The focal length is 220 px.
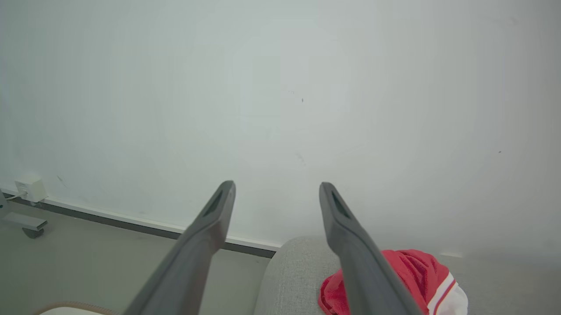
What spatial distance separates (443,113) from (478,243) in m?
0.487

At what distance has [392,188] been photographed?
0.645 m

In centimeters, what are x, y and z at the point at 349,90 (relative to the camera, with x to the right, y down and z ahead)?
(18.1, -21.6, 54.2)

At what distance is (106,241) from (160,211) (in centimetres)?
24.8

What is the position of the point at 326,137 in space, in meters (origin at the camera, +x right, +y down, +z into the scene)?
(0.133, -0.105, 0.603)

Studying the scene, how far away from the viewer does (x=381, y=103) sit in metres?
0.544

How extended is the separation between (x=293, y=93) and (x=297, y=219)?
1.364 ft

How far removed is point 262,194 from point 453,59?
2.048 feet

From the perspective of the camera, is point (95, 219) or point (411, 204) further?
point (95, 219)

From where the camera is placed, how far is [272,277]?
1.394 ft

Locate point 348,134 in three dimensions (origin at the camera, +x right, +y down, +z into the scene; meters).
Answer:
(0.193, -0.111, 0.591)

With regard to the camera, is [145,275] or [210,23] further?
[145,275]

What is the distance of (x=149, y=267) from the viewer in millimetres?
727

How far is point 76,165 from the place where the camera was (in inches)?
30.22

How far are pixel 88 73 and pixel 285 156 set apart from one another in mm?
639

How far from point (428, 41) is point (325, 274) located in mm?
559

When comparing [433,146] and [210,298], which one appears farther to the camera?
[210,298]

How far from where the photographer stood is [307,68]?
0.534 meters

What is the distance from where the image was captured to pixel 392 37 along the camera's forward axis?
0.479 meters

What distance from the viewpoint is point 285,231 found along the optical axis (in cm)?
77.6

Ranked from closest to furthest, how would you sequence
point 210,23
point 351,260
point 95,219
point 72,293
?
point 351,260, point 210,23, point 72,293, point 95,219

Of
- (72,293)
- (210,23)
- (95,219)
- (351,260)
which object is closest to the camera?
(351,260)

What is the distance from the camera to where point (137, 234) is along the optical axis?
0.864m
